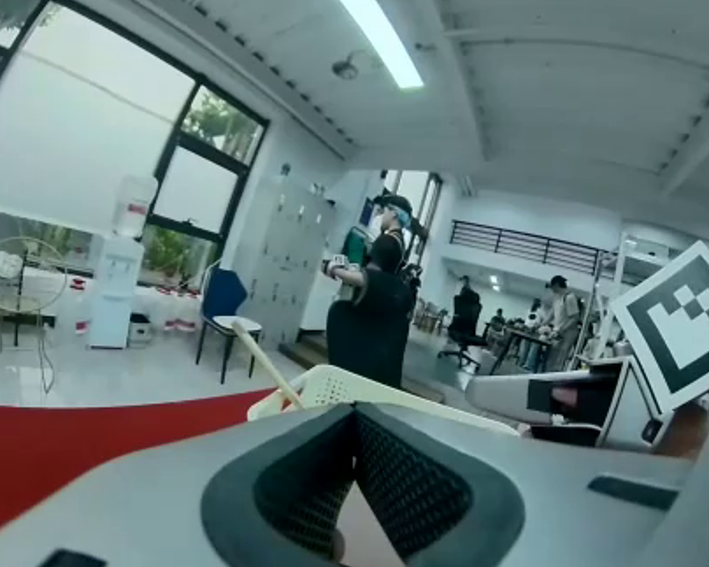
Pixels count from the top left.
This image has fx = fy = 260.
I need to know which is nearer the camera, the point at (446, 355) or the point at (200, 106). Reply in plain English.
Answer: The point at (200, 106), I think.
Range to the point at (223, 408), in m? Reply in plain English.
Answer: Looks like 0.46 m.
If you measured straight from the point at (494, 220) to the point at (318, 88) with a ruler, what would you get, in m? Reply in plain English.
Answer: Around 3.60 m, point to point.
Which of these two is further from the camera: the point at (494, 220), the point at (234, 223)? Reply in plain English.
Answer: The point at (494, 220) sits farther back.
